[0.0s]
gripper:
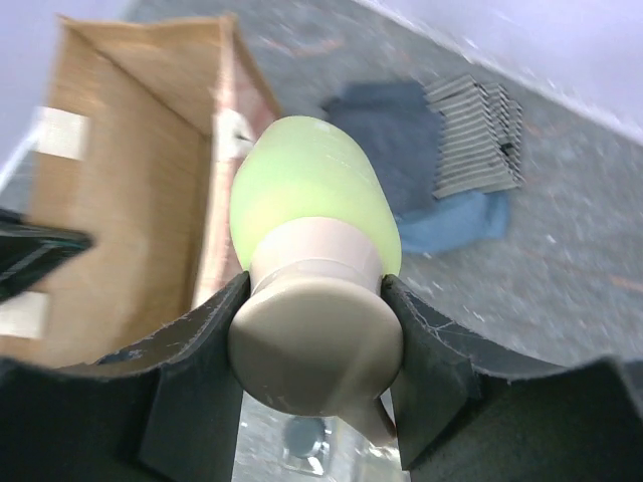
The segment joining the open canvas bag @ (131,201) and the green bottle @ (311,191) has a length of 33 centimeters.
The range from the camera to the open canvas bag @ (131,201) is 41 centimeters.
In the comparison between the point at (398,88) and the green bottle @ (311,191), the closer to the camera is the green bottle @ (311,191).
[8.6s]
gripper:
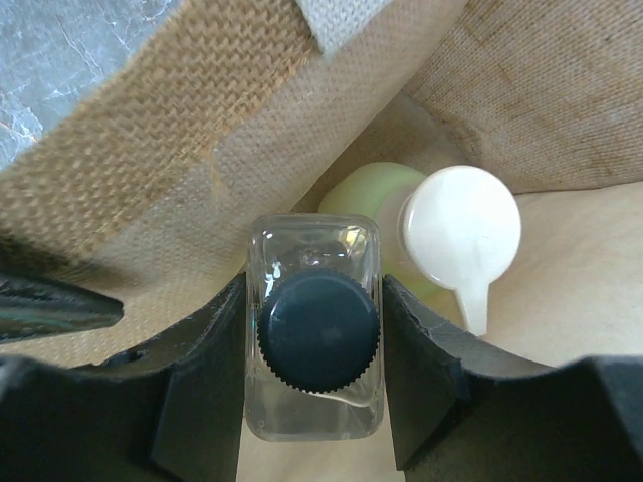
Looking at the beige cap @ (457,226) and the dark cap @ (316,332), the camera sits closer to the dark cap.
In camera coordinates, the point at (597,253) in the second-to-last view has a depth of 47 centimeters.
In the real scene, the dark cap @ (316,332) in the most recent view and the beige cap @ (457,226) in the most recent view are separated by 7 centimeters, point to point.
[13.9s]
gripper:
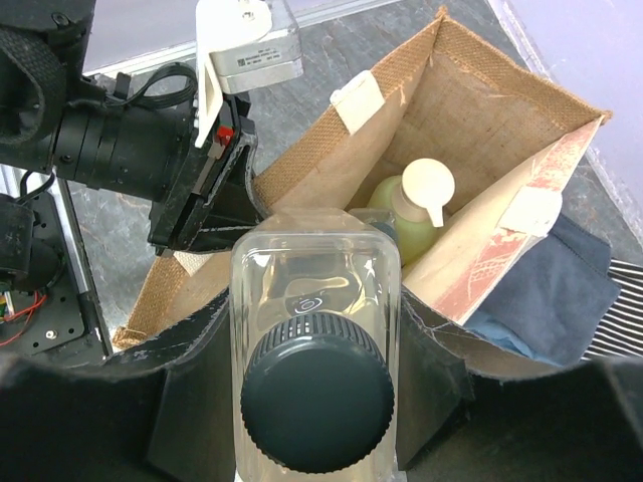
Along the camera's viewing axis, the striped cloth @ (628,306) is 47 centimeters out.
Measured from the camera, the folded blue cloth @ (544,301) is 46 centimeters away.
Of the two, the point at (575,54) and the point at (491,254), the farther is the point at (575,54).
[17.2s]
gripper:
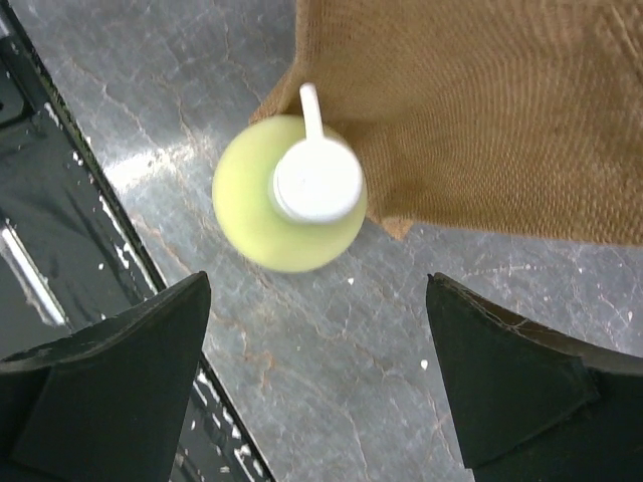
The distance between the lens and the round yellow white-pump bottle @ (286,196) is 13 centimeters.
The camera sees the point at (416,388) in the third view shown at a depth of 9 centimeters.
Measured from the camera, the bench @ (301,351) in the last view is 31 centimeters away.
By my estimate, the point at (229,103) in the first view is 31 centimeters from the camera.
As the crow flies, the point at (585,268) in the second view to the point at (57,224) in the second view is 19 centimeters.
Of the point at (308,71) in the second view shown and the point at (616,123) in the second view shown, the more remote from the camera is the point at (616,123) in the second view shown.
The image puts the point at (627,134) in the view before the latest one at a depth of 53 centimeters.
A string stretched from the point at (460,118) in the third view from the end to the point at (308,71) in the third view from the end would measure 20 centimeters.
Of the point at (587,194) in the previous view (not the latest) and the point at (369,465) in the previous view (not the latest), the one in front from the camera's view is the point at (369,465) in the previous view (not the latest).
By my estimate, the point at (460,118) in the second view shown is 27 centimeters from the camera.
